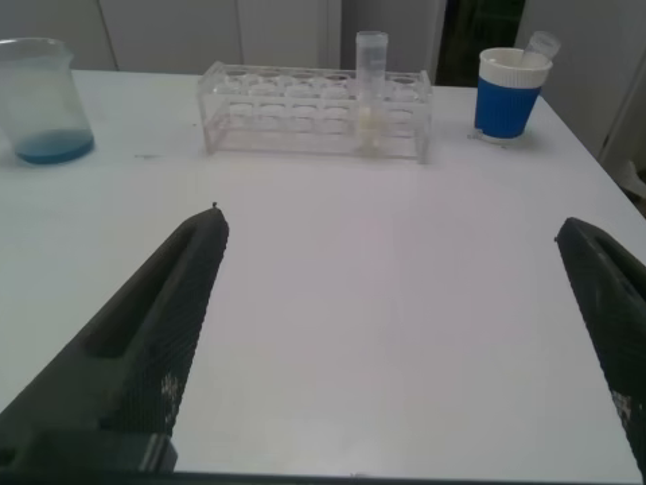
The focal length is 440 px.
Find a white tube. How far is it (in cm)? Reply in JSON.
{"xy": [370, 88], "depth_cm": 43.9}
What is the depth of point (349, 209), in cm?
39.6
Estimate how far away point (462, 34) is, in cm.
262.7
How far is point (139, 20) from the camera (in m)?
1.269
